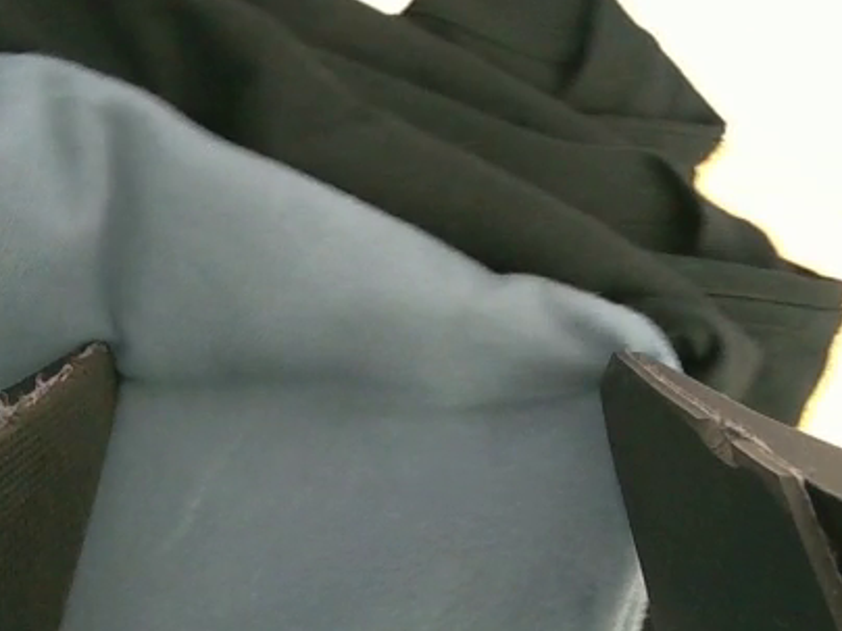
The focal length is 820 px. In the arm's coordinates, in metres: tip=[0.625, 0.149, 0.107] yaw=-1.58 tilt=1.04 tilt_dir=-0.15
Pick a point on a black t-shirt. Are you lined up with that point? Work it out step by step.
Black t-shirt: pixel (426, 96)
Spot straight below the gripper: (367, 364)
Error right in the picture ≈ 0.016 m
Error up in the picture ≈ 0.057 m
Picture right, in the arm's axes = (cos(yaw), sin(yaw)) = (cos(-1.58), sin(-1.58)) = (-0.009, -1.000)
Picture up, in the arm's axes = (-sin(yaw), cos(yaw)) = (1.000, -0.009)
Move = error right * picture right + error up * picture up = 0.016 * (-0.009, -1.000) + 0.057 * (1.000, -0.009) = (0.057, -0.017) m
Target = tip + move = (0.625, 0.149) + (0.057, -0.017) = (0.682, 0.132) m
Length of the move = sqrt(0.057^2 + (-0.017)^2) = 0.059 m
Lined up (within 0.02 m)? 0.059 >= 0.02, so no
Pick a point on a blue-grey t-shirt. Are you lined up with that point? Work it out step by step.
Blue-grey t-shirt: pixel (324, 575)
Spot straight below the gripper: (367, 364)
Error right in the picture ≈ -0.008 m
Error up in the picture ≈ -0.036 m
Picture right, in the arm's axes = (cos(yaw), sin(yaw)) = (cos(-1.58), sin(-1.58)) = (-0.009, -1.000)
Picture up, in the arm's axes = (-sin(yaw), cos(yaw)) = (1.000, -0.009)
Move = error right * picture right + error up * picture up = -0.008 * (-0.009, -1.000) + (-0.036) * (1.000, -0.009) = (-0.036, 0.008) m
Target = tip + move = (0.625, 0.149) + (-0.036, 0.008) = (0.589, 0.157) m
Length of the move = sqrt((-0.036)^2 + 0.008^2) = 0.037 m
Lined up (within 0.02 m)? 0.037 >= 0.02, so no
